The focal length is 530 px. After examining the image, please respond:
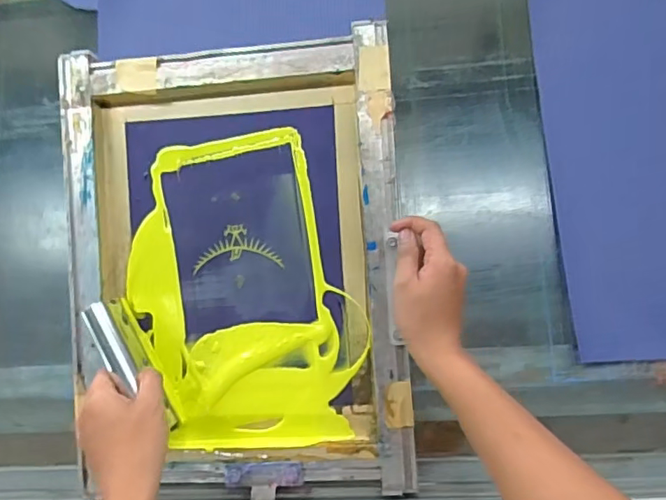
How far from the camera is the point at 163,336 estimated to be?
61.3 centimetres

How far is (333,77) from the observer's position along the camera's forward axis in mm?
599

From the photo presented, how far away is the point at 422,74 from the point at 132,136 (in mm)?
362

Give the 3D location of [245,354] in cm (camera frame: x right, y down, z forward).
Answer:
(-9.9, 11.8, 60.1)

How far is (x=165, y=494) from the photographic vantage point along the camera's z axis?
1.938 ft

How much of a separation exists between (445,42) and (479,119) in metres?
0.12

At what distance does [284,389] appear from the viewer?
602 millimetres

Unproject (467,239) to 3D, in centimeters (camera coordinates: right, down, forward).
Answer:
(15.9, -1.2, 63.4)

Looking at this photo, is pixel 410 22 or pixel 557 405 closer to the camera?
pixel 557 405

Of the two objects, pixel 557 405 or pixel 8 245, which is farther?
pixel 8 245

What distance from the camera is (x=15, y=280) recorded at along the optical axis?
26.74 inches

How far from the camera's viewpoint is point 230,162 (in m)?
0.62

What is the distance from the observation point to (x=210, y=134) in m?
0.62

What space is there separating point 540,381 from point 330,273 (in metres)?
0.26

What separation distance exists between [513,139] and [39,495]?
0.72 m

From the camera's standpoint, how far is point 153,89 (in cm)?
59.8

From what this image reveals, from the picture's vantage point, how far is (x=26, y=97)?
72.3cm

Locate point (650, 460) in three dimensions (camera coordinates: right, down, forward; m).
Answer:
(0.334, 0.221, 0.562)

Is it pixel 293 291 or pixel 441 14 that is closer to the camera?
pixel 293 291

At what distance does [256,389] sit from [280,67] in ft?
1.18

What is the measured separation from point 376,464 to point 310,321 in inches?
6.59
